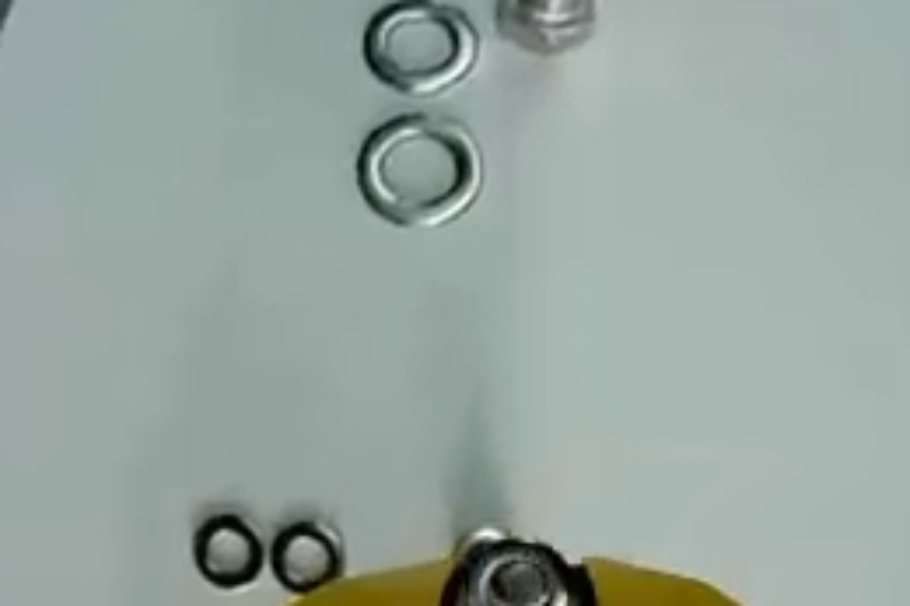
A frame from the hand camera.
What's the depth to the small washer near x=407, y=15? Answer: Approx. 0.229 m
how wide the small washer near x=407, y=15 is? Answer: Approx. 0.035 m
